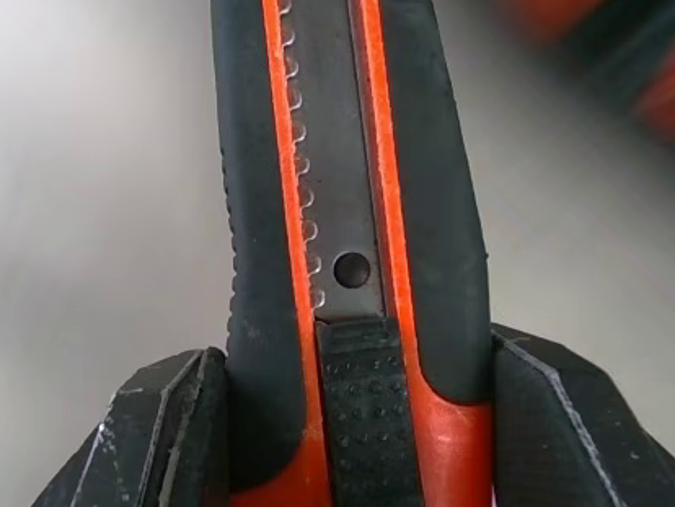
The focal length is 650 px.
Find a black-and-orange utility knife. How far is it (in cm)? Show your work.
Location: (359, 365)
Endpoints: (231, 330), (488, 322)
Apparent span = sqrt((488 - 231)^2 + (330 - 322)^2) = 257 px
Actual span ≈ 3.5 cm
Distance = focal length * actual span / apparent span = 650 * 3.5 / 257 = 8.9 cm
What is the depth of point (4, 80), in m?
0.14
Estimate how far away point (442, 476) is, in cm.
8.6
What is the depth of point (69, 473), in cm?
6.6
